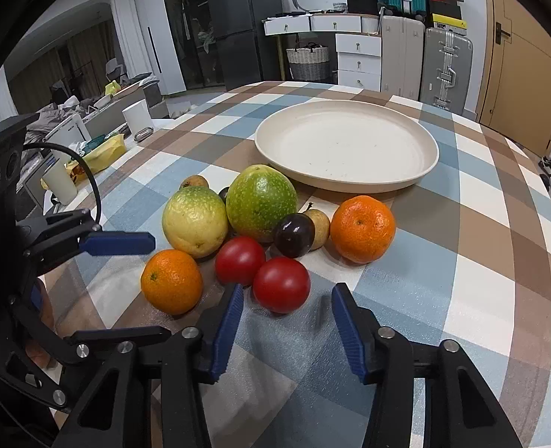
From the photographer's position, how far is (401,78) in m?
1.335

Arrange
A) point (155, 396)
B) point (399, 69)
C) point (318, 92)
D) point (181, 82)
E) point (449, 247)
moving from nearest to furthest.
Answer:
point (155, 396)
point (449, 247)
point (318, 92)
point (399, 69)
point (181, 82)

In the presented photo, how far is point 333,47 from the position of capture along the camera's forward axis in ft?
5.169

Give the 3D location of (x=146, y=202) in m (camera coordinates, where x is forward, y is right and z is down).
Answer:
(0.244, -0.157, -0.028)

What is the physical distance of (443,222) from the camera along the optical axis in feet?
0.535

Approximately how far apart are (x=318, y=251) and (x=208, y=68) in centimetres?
312.5

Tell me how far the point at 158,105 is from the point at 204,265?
2.025 meters

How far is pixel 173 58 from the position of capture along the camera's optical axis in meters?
2.399

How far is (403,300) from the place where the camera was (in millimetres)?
127

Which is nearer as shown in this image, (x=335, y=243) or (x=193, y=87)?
(x=335, y=243)

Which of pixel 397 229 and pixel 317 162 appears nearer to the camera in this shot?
pixel 397 229

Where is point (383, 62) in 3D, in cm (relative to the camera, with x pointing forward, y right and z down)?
(131.7, 82.6, -129.5)

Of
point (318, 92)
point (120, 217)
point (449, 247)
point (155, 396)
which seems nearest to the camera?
point (155, 396)

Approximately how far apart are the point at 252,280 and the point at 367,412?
0.107 m

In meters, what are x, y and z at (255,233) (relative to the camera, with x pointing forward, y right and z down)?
(0.147, -0.013, 0.006)

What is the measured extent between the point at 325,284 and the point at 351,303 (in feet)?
0.169

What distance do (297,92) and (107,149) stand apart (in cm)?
58.7

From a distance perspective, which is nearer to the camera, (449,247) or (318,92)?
(449,247)

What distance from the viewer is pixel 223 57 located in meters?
1.992

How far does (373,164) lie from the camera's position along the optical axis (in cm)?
22.5

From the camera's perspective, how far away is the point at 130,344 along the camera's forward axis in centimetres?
6.3

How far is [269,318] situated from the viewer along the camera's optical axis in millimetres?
135

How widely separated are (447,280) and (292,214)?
12.4 centimetres
